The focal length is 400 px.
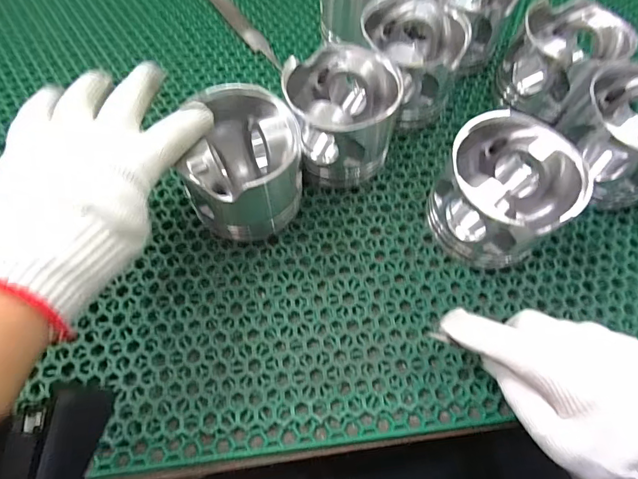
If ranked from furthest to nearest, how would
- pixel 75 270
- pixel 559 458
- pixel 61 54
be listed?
1. pixel 61 54
2. pixel 559 458
3. pixel 75 270

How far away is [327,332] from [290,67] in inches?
7.72

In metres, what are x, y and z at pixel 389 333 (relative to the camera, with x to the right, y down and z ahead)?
(0.051, 0.068, 0.289)

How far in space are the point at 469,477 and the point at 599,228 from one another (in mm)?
281

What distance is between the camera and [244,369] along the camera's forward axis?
27.5cm

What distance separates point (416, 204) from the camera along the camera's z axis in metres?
0.336

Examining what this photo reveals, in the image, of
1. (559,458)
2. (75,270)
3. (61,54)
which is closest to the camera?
(75,270)

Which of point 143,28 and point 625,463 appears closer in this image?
point 625,463

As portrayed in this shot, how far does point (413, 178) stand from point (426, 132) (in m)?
0.055

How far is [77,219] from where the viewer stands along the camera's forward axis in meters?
0.198

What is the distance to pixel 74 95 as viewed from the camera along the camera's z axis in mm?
244

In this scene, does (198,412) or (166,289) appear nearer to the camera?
(198,412)

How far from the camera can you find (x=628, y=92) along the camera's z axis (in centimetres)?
31.7

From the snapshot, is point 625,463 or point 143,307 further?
point 143,307

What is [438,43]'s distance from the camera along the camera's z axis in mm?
349

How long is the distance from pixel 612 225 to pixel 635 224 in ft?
0.065

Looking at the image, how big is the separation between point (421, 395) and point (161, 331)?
0.610ft

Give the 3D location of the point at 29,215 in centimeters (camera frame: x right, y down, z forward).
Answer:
(-14.3, -1.2, 19.8)

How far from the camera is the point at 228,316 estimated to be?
0.955 feet

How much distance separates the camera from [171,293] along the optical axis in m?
0.297

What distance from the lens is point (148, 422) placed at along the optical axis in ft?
0.847

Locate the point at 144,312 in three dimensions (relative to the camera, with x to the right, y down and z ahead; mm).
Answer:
(-127, 53, 291)

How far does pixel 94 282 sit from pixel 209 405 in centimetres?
11.4
